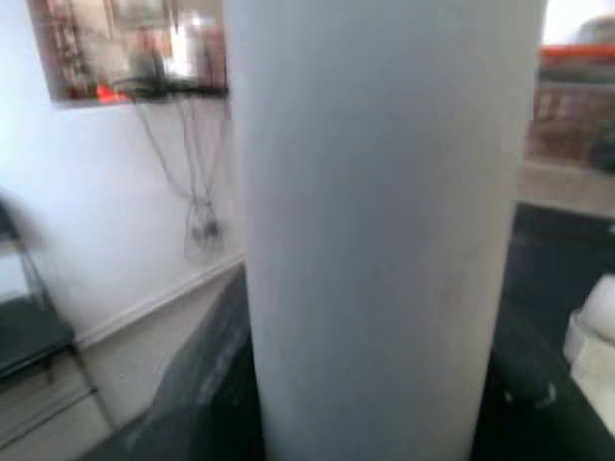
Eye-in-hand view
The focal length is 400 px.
Input: So how far is the spot at pixel (486,368) from the spot at pixel (387,349)? Use centimetres.
Output: 1.8 centimeters
Input: Compute the depth of the spot at pixel (310,450) in camera coordinates. Use centimetres.
Output: 5.8 centimeters
Input: Would you say the spot at pixel (387,349) sits under 4 centimeters away from the camera?
Output: no
Input: Work out how far the spot at pixel (267,332) is from the camera's viewpoint. Use centimetres.
Output: 5.7 centimeters
Input: Is the spot at pixel (580,116) in front of the spot at pixel (264,304), as seen from the camera?
Output: no
Input: How far does the camera sit from the spot at pixel (415,86)? Use centimetres.
Output: 4.8 centimeters
Input: distance the spot at pixel (415,86) and the spot at pixel (264,304)
Use centimetres.
Output: 3.4 centimeters
